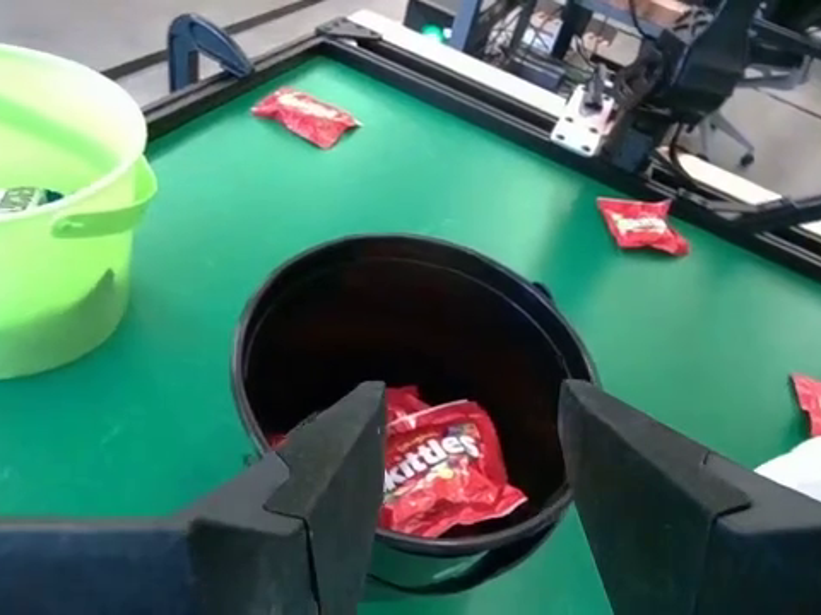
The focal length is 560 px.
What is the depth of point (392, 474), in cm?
24.2
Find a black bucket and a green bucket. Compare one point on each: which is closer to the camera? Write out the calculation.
Black bucket: at (394, 308), depth ≈ 27.8 cm
Green bucket: at (2, 282), depth ≈ 22.9 cm
Comparison: 22.9 < 27.8
Closer: green bucket
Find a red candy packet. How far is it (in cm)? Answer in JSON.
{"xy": [317, 120], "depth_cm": 52.1}
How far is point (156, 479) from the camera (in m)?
0.269
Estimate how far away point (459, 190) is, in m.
0.517
